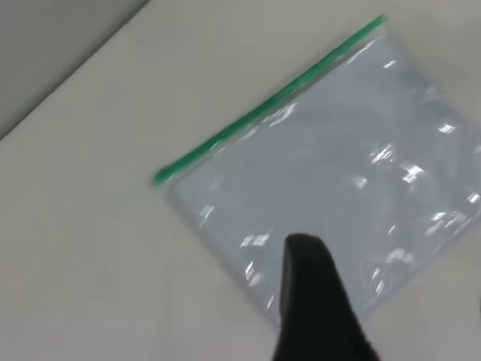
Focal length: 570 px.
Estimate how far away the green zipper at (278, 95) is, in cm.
59.8
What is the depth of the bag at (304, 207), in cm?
58.5
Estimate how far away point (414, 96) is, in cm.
58.7
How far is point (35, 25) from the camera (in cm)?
49.5
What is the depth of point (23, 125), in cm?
61.4
